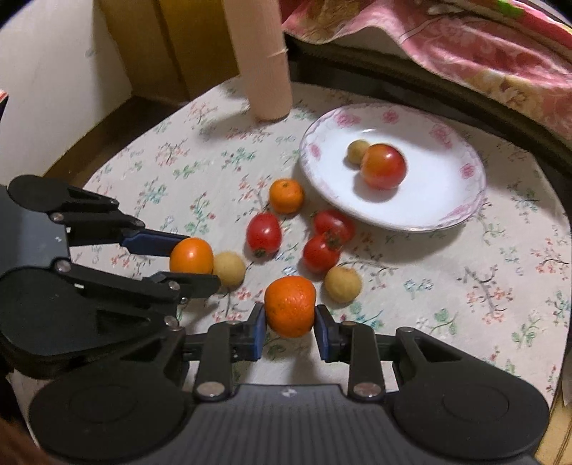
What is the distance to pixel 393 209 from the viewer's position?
0.222 meters

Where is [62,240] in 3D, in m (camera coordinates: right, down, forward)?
(-0.109, -0.004, 0.093)

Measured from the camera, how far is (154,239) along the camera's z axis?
0.158 m

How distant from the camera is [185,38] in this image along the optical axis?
19.72 inches

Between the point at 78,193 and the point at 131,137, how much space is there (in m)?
0.959

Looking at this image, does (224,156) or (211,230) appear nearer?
(211,230)

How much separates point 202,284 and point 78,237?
84mm

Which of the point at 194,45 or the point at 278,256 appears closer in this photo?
the point at 278,256

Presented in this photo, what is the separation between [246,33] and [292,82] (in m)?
0.136

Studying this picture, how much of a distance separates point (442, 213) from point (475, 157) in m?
0.080

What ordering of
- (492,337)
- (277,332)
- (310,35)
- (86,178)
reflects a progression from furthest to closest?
(86,178) → (310,35) → (492,337) → (277,332)

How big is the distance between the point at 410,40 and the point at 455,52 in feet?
0.167

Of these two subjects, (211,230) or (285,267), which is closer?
(285,267)

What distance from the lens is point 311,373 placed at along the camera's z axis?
17.0 cm

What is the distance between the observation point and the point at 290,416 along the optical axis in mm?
49

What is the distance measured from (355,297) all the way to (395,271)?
0.141ft

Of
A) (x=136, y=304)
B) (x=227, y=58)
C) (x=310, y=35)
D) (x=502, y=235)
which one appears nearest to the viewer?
(x=136, y=304)

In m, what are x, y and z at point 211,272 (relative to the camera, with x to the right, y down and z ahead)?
(-0.053, 0.016, 0.176)

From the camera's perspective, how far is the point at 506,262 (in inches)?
7.25

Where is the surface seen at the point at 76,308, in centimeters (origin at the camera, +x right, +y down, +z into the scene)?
(-8.0, 2.3, 7.5)

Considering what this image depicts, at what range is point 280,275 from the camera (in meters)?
0.211

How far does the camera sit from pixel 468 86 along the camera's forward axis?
0.182 m

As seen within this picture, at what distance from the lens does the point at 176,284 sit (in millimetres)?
133
